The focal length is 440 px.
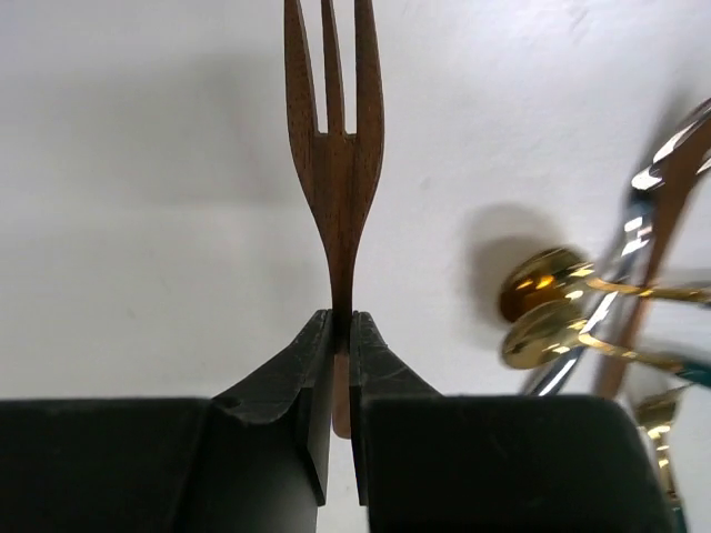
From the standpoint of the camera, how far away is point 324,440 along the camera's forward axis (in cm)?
10.1

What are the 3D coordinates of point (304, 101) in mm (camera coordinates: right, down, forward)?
(-13, -42, 106)

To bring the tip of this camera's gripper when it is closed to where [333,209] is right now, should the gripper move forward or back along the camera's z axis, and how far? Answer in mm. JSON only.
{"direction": "back", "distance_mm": 32}

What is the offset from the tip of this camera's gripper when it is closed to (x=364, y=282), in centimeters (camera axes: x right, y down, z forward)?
(0.9, -1.2, 5.7)

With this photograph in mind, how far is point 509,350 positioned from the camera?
0.615ft

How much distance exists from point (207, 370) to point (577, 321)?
18.1cm

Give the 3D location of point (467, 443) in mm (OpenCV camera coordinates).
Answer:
(8, 12, 32)

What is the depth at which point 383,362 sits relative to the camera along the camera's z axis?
0.312 ft

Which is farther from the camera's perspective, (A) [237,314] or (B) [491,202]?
(A) [237,314]

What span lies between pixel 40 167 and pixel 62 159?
0.036 ft

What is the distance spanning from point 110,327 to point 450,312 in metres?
0.17

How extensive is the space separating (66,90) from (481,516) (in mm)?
208

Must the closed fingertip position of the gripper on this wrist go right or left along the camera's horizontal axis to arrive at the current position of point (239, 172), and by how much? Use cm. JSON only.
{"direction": "left", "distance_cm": 4.5}

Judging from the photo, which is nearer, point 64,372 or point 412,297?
point 412,297

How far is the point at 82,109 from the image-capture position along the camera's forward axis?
173 mm

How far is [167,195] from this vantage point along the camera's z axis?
18.8 centimetres

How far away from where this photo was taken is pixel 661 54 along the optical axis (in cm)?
16.3

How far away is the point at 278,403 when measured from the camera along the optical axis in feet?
0.23

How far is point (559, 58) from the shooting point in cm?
16.4

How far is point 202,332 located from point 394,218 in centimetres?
11.2

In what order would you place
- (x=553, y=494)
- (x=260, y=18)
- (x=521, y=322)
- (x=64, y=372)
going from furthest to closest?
(x=64, y=372) > (x=521, y=322) > (x=260, y=18) > (x=553, y=494)

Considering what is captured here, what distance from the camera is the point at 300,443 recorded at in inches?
2.57

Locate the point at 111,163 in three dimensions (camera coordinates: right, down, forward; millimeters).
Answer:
(-104, -46, 182)

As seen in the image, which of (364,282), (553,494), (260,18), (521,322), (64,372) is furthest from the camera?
(64,372)

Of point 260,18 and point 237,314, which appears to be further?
point 237,314

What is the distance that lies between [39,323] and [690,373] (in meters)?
0.33

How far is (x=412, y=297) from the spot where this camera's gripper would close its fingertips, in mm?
68
